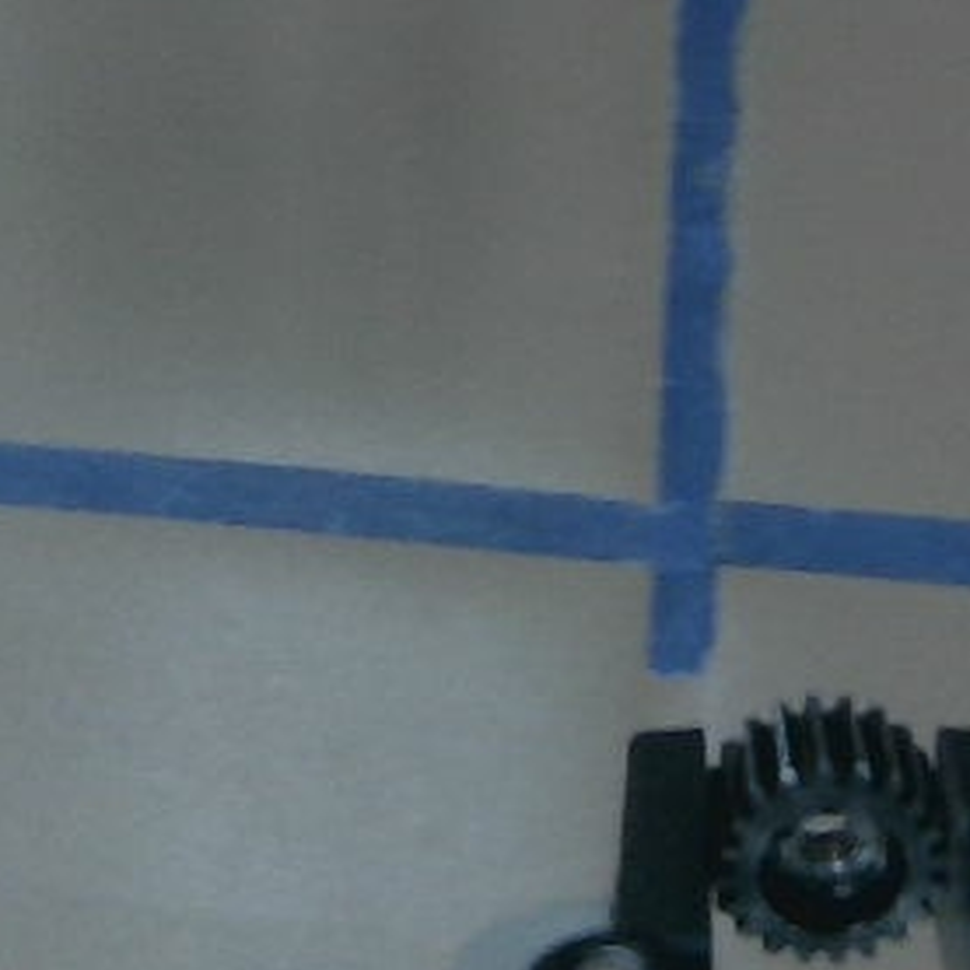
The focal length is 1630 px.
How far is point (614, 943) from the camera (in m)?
0.117
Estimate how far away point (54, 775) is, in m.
0.255
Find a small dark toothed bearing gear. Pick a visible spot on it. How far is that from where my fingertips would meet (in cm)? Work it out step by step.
Where the fingertips would meet: at (820, 835), depth ≈ 16.0 cm
Small dark toothed bearing gear: at (838, 828), depth ≈ 14.0 cm
Ahead = object depth - fingertip depth = 14.0 - 16.0 = -2.0 cm
Right of the fingertips ≈ 0.0 cm
Down from the fingertips ≈ -0.8 cm
Total distance = √(ahead² + right² + down²) = √((-2.0)² + 0.0² + (-0.8)²) = 2.2 cm
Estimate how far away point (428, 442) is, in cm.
24.0
